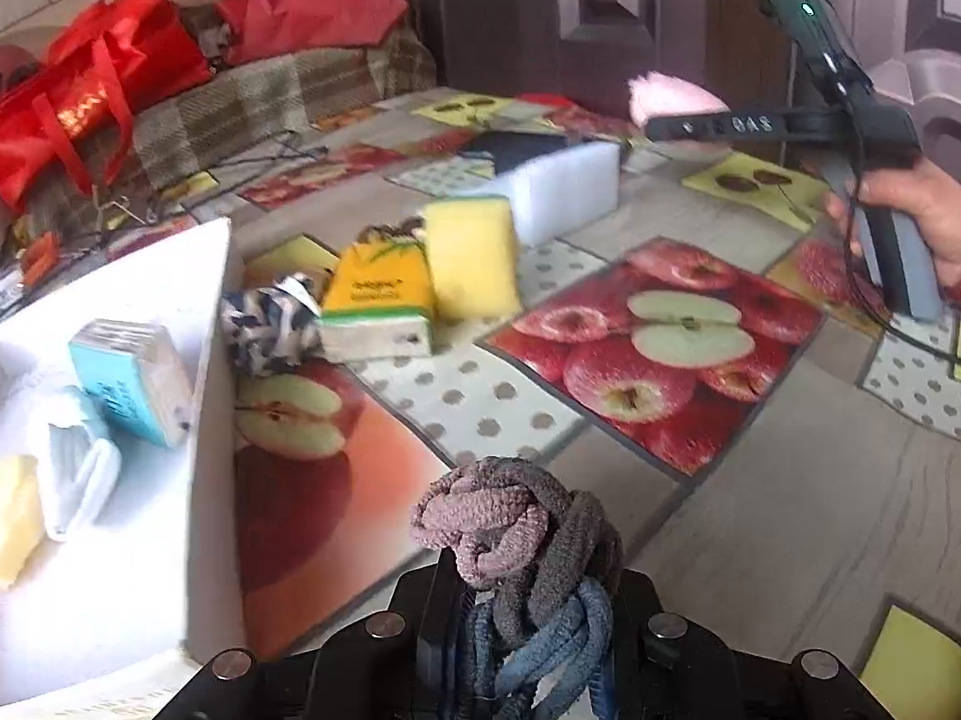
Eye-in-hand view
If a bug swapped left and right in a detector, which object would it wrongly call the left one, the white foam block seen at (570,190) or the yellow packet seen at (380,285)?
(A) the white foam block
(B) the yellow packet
(A)
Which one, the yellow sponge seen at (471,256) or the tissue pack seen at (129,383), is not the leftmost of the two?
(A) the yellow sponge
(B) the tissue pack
(A)
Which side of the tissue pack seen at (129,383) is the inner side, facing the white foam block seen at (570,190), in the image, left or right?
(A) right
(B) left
(A)
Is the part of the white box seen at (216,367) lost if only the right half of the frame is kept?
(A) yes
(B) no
(A)
